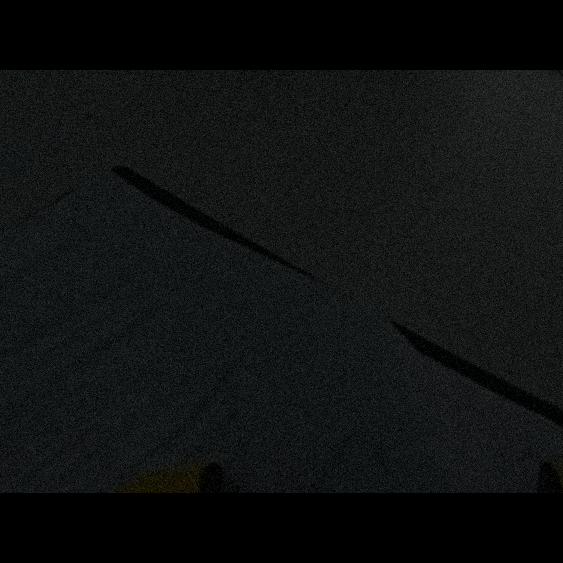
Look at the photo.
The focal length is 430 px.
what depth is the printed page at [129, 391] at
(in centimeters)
15.1 cm
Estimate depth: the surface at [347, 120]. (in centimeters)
34.5 cm
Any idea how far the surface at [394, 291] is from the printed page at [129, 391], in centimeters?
12.5 cm
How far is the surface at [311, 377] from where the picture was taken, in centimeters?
14.8 cm
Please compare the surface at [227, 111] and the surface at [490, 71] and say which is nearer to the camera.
The surface at [227, 111]
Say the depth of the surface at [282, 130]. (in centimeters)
32.9 cm
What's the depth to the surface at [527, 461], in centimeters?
11.4 cm
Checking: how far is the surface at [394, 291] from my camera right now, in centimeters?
19.6 cm
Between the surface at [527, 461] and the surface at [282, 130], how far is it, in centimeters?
29.1 cm
